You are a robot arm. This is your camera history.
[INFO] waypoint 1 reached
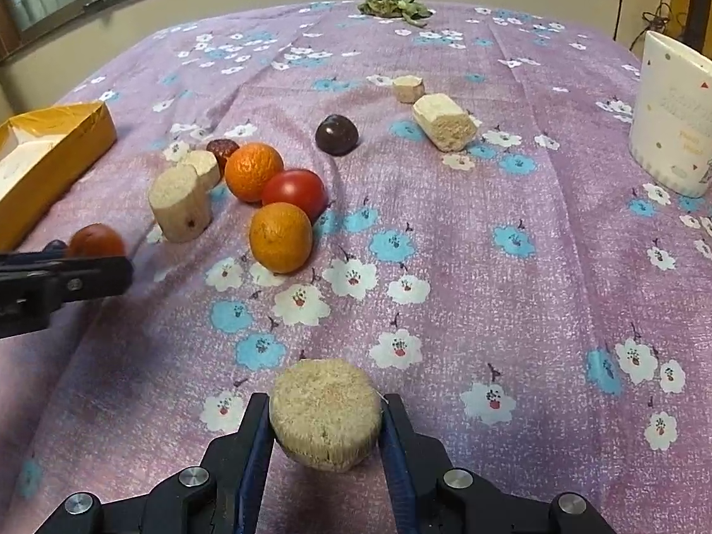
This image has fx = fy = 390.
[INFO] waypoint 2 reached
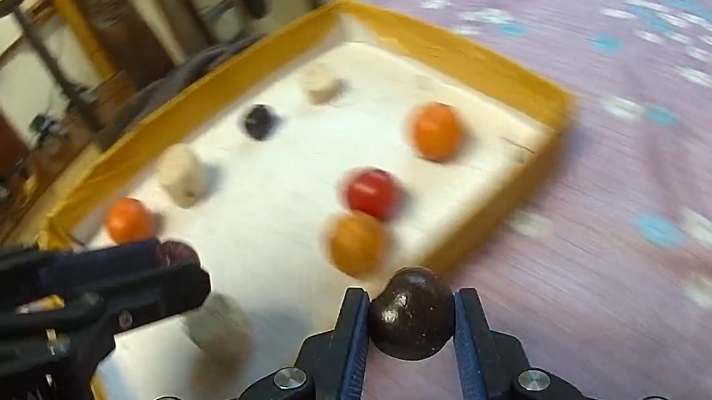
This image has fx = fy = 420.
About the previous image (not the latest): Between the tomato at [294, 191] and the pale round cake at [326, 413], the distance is 0.12 meters.
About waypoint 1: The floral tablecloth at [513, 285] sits 0.16 meters from the camera.
